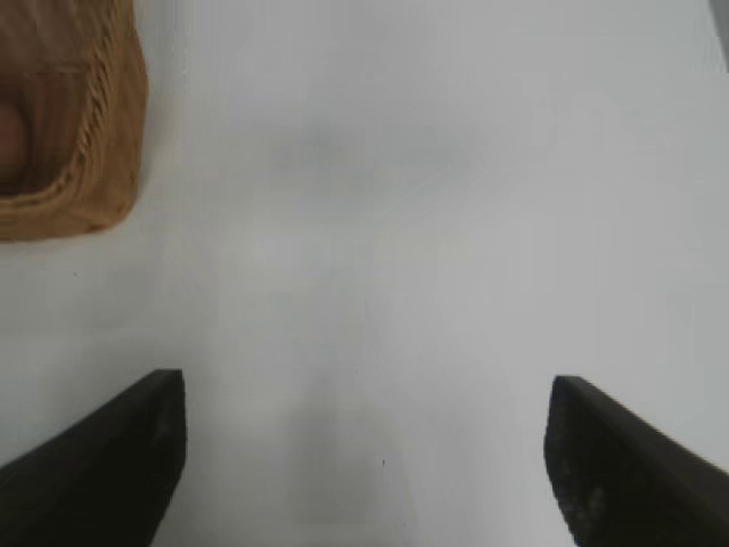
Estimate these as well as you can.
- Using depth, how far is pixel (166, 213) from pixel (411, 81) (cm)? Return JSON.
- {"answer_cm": 18.0}
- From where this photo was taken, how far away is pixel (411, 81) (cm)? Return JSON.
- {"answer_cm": 39.8}
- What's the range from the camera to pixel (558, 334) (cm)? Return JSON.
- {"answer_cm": 33.3}
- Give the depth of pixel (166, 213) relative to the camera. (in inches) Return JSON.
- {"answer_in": 14.6}
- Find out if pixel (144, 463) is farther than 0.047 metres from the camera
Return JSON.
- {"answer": true}
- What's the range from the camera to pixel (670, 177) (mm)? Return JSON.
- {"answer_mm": 373}
